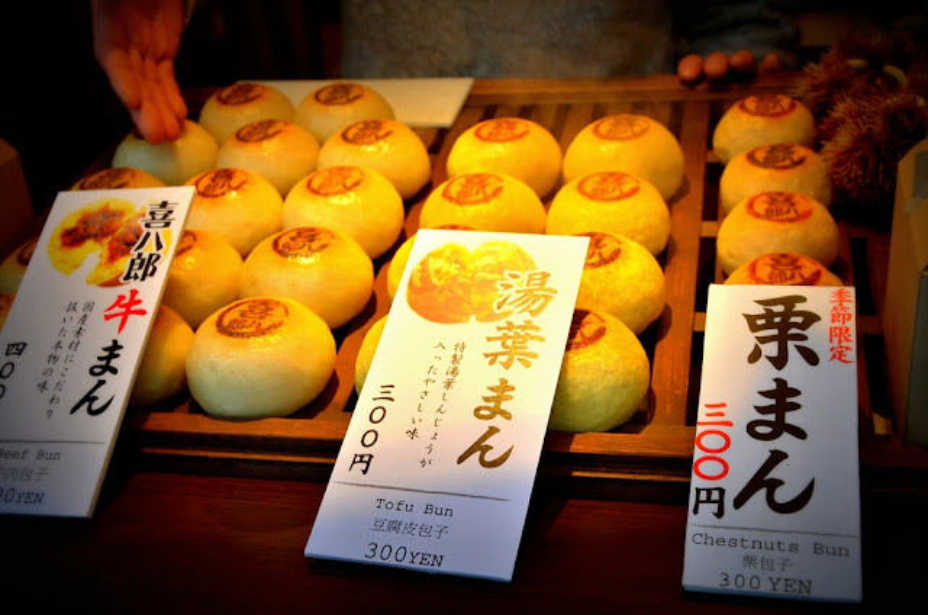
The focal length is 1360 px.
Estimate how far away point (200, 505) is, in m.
0.685
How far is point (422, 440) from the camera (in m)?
0.651
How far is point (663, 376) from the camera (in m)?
0.725
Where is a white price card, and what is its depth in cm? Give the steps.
Position in the image: (454, 405)
Edges: (393, 564), (521, 237)
Apparent size = √((521 - 393)² + (564 - 237)²) = 351 px
True size ≈ 17.0 cm
Distance = focal length · true size / apparent size = 1360 · 17.0 / 351 = 65.9 cm
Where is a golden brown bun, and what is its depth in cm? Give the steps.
Position in the image: (260, 358)
Edges: (187, 377), (334, 340)
Apparent size = √((334 - 187)² + (377 - 340)²) = 152 px
True size ≈ 8.0 cm
Distance = focal length · true size / apparent size = 1360 · 8.0 / 152 = 71.6 cm
